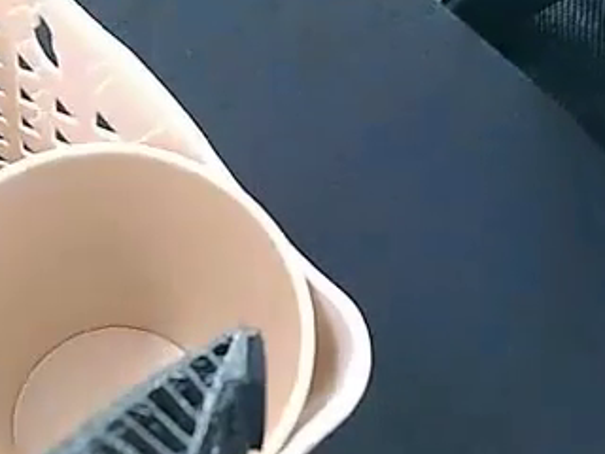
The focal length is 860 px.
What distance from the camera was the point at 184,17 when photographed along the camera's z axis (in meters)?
0.37

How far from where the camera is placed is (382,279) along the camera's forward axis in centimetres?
34.8

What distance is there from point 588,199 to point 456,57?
0.09 m

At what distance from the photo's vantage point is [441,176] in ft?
1.22

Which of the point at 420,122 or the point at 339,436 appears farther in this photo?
the point at 420,122

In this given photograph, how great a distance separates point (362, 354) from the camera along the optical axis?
181 millimetres

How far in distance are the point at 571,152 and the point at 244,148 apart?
153 mm

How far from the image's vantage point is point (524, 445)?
0.34 metres

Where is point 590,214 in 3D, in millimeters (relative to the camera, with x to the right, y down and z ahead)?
(129, -6, 383)

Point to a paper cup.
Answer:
[86, 243]

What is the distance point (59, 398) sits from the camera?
0.28 m

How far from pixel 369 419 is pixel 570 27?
0.20 metres

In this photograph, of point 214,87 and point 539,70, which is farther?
point 539,70

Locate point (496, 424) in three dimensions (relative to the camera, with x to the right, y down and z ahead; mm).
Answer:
(77, 78, 340)

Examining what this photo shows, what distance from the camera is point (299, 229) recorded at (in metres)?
0.35

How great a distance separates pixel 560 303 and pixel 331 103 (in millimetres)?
130

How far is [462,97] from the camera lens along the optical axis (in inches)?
15.29

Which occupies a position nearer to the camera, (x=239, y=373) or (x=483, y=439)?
(x=239, y=373)
